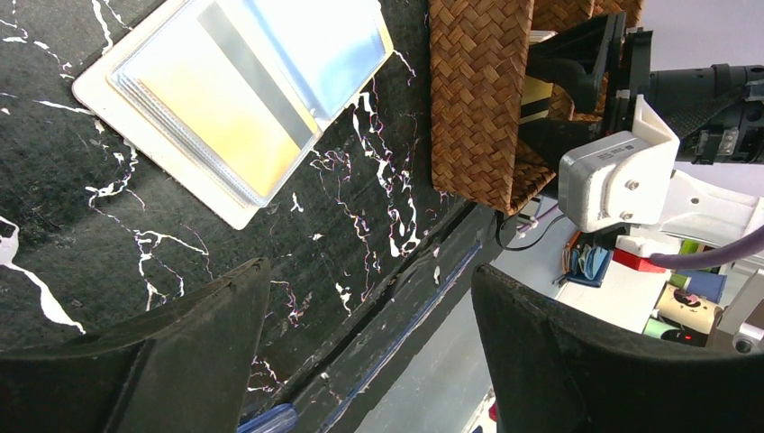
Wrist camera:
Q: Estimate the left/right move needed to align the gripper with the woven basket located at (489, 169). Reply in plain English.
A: 9.2 cm right to line up with the woven basket located at (489, 169).
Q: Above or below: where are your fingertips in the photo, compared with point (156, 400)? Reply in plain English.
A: The fingertips appear above point (156, 400) in the photo.
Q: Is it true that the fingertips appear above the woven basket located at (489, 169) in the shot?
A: No.
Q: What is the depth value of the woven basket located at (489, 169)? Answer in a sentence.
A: Its depth is about 30.6 cm.
